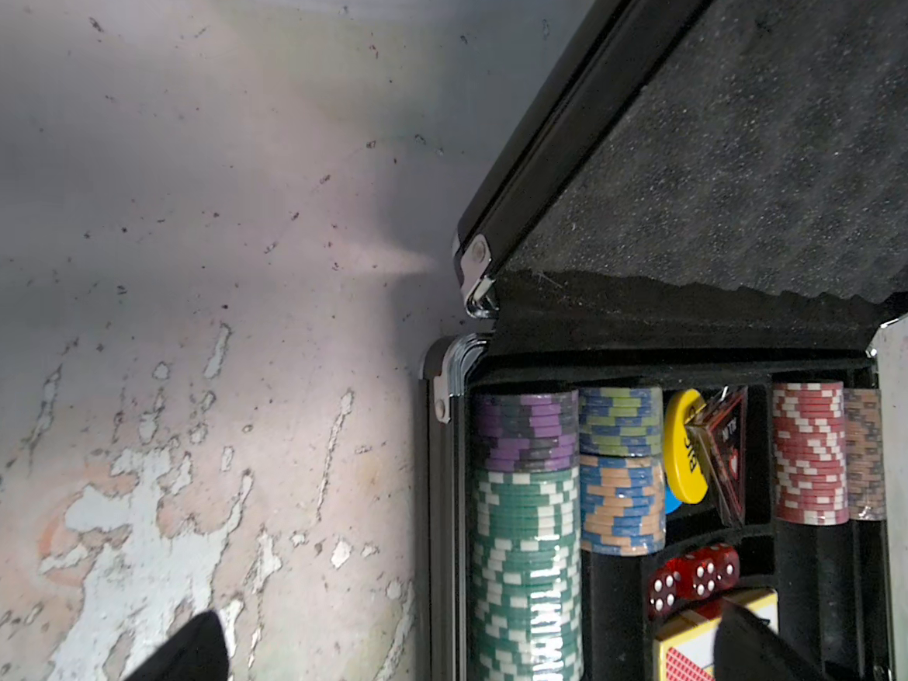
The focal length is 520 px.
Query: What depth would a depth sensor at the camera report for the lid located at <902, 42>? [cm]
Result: 13 cm
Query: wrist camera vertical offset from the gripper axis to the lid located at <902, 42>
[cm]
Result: up by 8 cm
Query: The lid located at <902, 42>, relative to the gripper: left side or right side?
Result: right
